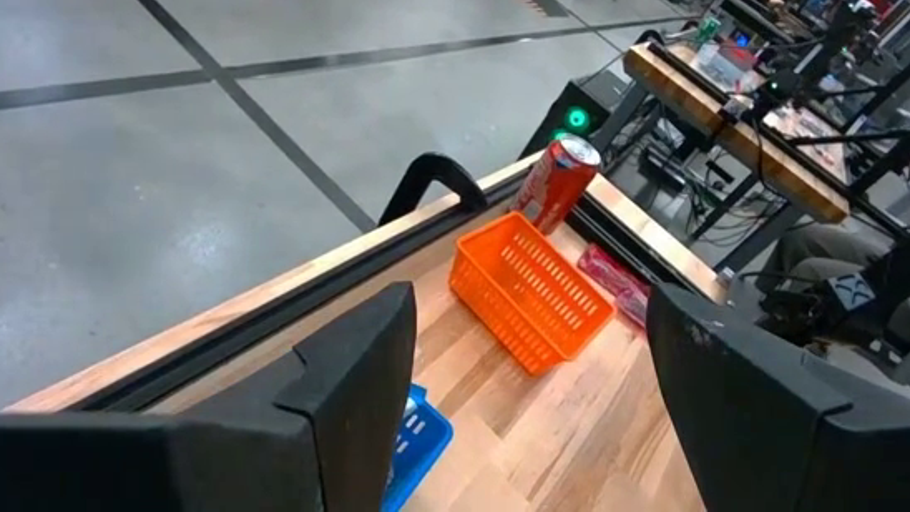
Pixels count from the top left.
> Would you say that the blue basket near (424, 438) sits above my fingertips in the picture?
No.
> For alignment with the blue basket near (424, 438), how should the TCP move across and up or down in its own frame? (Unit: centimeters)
It's 5.5 cm left and 21.3 cm down in the gripper's frame.
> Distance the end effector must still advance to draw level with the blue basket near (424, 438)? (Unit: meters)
Approximately 0.198 m.
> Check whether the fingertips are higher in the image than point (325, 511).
Yes.
